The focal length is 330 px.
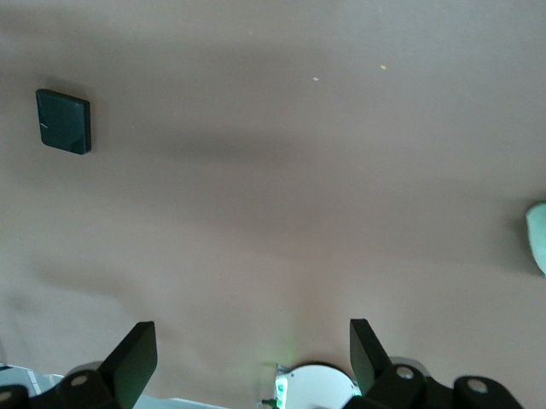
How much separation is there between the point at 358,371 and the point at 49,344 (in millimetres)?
926

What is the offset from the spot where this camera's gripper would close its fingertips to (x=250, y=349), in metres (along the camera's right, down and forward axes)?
(-0.041, 0.242, 0.525)

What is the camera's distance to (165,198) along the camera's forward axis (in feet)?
1.777

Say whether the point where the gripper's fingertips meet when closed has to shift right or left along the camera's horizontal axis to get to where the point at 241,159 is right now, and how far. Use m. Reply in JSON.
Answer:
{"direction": "left", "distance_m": 0.038}

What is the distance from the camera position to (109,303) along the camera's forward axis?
0.688 m

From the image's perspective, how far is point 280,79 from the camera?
0.427 meters

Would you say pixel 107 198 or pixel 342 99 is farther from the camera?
pixel 107 198

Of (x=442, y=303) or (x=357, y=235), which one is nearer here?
(x=357, y=235)

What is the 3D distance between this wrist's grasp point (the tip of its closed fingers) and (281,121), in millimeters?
338

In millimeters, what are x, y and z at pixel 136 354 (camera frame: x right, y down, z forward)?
(-54, 58, 127)

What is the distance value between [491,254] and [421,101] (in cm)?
26.6

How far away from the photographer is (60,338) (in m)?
0.779

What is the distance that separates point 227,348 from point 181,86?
0.531m

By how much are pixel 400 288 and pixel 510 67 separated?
13.89 inches

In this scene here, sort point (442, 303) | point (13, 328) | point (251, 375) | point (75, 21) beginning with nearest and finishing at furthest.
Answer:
point (75, 21), point (442, 303), point (251, 375), point (13, 328)

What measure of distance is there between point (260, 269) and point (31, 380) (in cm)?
79.9

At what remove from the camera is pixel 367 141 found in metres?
0.448

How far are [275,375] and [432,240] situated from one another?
1.478 feet

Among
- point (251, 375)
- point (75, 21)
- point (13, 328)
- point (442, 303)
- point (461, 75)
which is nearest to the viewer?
point (461, 75)

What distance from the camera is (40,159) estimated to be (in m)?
0.542

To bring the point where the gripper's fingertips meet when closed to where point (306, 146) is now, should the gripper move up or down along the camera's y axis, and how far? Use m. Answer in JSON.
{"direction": "up", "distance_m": 0.144}

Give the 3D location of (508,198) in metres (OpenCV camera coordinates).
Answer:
(0.324, -0.010, 0.454)

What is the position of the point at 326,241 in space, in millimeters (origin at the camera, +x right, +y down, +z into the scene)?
(83, 58, 534)

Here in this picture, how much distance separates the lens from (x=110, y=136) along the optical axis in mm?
503

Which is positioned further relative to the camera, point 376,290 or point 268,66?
point 376,290

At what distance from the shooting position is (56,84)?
476 mm

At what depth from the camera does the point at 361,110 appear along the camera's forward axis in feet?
1.410
